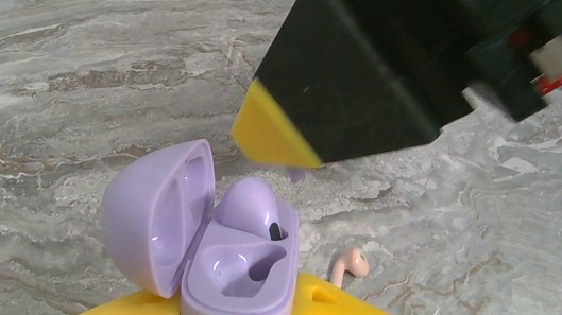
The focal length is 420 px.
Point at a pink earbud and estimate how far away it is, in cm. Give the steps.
Position in the image: (353, 263)
Edge pixels: (331, 275), (366, 259)
Size in the image = √((366 − 331)² + (275 − 259)²) = 38 px
Physical size ≈ 2.2 cm
Depth = focal length × physical size ÷ size in the image = 420 × 2.2 ÷ 38 = 24.3 cm
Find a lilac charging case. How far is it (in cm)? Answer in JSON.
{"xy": [235, 301], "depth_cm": 6.8}
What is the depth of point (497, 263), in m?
0.26
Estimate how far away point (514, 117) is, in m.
0.11
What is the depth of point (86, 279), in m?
0.20
